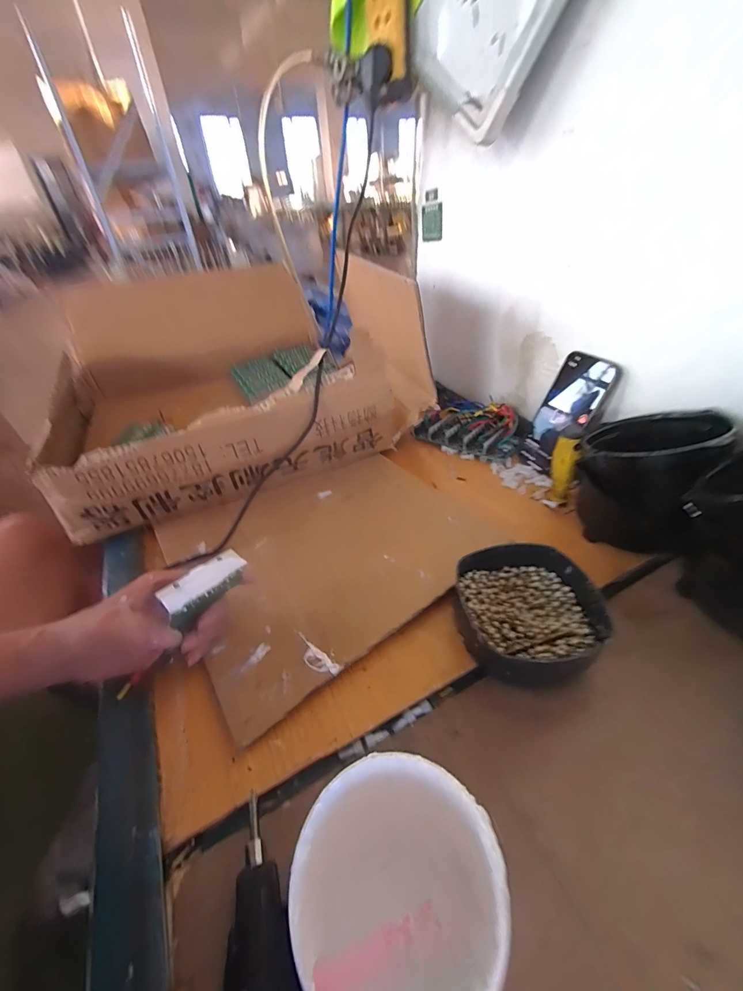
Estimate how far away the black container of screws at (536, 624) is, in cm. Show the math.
Endpoints: (455, 618), (610, 618)
Real span ≈ 14.5 cm
Span in pixels = 610 - 455 = 155 px
Focal length ≈ 380 px
Depth = focal length × real span / span in pixels = 380 × 14.5 / 155 = 35.5 cm
